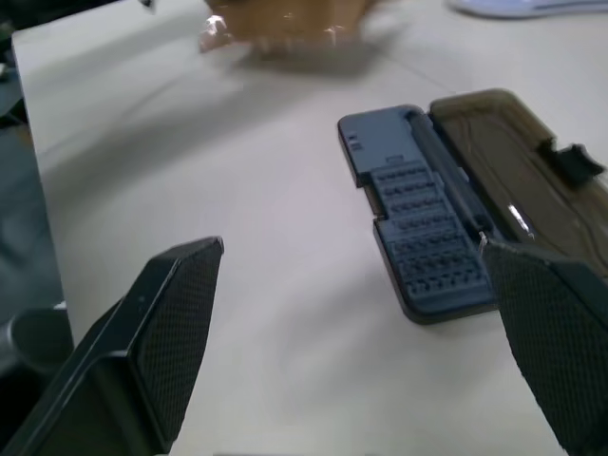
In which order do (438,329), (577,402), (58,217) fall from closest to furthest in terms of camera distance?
(577,402)
(438,329)
(58,217)

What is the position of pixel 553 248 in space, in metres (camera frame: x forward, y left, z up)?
(0.245, -0.167, -0.014)

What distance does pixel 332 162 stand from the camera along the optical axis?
325 millimetres

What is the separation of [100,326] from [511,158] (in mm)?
324

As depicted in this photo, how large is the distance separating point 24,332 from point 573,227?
0.498 meters

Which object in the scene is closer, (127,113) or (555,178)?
(555,178)

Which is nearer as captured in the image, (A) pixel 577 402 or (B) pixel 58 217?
(A) pixel 577 402

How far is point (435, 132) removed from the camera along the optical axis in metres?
0.329

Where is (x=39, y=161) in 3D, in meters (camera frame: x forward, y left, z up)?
(0.368, 0.258, 0.066)

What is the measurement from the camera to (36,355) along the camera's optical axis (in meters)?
0.375

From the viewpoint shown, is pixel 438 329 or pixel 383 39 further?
pixel 383 39

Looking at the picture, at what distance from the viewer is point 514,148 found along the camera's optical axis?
308mm

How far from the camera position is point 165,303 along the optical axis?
6.6 centimetres

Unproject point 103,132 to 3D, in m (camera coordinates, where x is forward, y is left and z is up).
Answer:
(0.382, 0.202, 0.097)

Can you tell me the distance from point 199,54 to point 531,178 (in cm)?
38.4

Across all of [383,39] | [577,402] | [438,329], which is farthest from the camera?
[383,39]

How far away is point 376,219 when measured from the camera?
0.275 meters

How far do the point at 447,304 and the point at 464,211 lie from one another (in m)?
0.081

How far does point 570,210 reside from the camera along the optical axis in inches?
10.37

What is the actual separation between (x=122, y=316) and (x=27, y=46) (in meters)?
0.672

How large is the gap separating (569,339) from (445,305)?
6.43 inches

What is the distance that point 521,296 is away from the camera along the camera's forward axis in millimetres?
83

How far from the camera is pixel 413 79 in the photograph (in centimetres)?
39.2
